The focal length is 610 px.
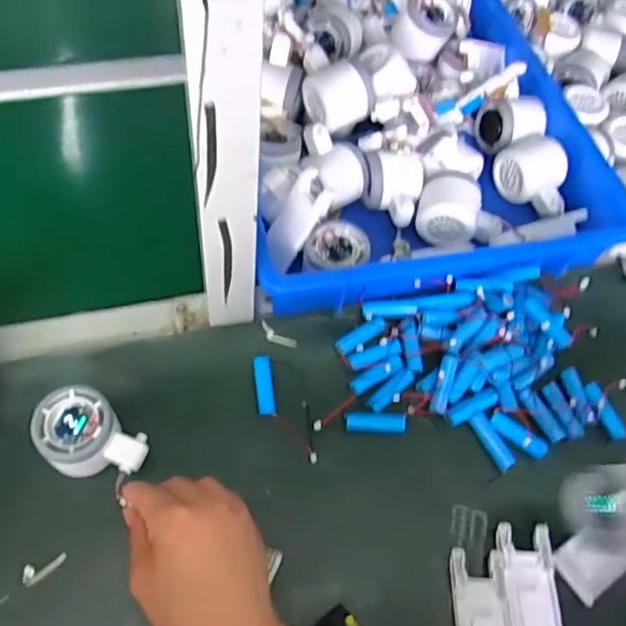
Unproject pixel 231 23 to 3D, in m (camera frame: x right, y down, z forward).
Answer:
(-0.039, -0.140, 0.290)

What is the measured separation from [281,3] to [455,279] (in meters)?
0.392

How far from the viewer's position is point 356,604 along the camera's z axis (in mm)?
437

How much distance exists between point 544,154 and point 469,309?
20.2 cm

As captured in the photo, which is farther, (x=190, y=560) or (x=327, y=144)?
(x=327, y=144)

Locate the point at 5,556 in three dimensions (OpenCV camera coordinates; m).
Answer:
(-0.232, 0.183, 0.448)

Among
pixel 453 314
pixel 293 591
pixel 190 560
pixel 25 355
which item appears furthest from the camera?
pixel 453 314

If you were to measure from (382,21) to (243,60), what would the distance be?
0.464m

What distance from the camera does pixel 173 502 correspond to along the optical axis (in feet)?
1.283

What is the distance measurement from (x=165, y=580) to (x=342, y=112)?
1.451ft

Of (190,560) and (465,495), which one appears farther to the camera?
(465,495)

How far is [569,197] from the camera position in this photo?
0.638m

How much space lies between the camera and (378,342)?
0.541 m

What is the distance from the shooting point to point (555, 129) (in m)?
0.666

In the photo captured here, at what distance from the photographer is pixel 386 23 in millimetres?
711

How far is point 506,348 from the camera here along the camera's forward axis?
531 millimetres

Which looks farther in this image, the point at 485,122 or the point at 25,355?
the point at 485,122

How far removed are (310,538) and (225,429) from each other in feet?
0.365

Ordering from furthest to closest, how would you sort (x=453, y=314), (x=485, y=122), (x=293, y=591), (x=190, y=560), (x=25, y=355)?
(x=485, y=122) → (x=453, y=314) → (x=25, y=355) → (x=293, y=591) → (x=190, y=560)

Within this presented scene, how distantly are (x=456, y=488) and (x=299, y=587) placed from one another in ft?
0.500

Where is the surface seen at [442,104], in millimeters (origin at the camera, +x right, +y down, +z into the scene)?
(141, -228, 666)

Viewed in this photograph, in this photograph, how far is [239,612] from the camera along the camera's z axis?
1.184 ft

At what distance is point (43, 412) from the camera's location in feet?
1.463
